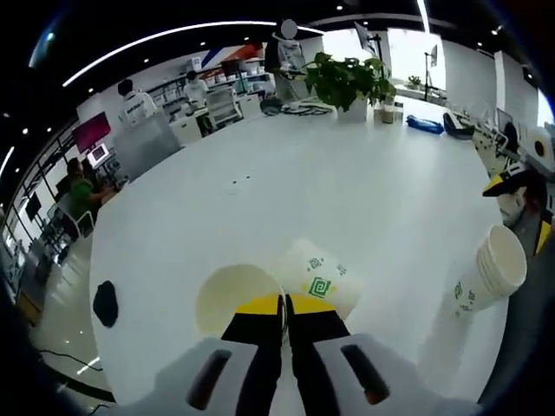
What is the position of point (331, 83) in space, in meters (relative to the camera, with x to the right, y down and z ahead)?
(0.193, -0.480, 0.574)

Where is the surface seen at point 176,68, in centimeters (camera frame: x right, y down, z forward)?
(-290.2, -381.7, 331.6)

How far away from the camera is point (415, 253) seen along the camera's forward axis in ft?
0.662

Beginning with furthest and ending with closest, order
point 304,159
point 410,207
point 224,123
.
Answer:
point 224,123 > point 304,159 > point 410,207

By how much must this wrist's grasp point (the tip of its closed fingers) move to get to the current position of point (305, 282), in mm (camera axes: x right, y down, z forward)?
(21, 7, 9)

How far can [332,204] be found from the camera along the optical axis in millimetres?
308

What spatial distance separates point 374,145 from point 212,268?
51.0 centimetres

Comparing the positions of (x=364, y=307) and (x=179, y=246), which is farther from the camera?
(x=179, y=246)

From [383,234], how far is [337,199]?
4.18 inches

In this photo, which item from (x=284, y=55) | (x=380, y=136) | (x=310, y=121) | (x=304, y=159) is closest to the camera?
(x=304, y=159)

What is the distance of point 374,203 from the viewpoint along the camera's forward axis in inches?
11.54

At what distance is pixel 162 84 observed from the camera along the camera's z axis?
319.1 centimetres

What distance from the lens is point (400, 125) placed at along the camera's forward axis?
0.597 m

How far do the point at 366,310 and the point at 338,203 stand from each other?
0.617 ft

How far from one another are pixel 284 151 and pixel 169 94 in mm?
5018

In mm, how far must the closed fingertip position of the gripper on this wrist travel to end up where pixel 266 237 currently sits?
155

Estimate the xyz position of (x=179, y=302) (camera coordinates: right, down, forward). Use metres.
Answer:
(-0.148, 0.136, 0.208)

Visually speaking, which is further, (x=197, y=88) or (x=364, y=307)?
(x=197, y=88)

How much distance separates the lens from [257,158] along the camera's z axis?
50.8cm

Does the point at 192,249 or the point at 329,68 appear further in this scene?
the point at 329,68

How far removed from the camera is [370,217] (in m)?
0.270

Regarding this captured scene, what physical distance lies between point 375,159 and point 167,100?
16.978ft

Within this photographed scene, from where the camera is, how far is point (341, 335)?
0.059 m

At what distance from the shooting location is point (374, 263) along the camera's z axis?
210 millimetres

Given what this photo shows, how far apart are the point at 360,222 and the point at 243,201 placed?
0.728 feet

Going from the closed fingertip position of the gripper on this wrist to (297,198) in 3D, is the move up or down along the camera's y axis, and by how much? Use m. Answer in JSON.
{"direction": "up", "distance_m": 0.068}

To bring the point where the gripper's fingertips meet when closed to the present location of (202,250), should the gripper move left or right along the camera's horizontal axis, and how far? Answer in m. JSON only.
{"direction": "left", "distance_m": 0.129}
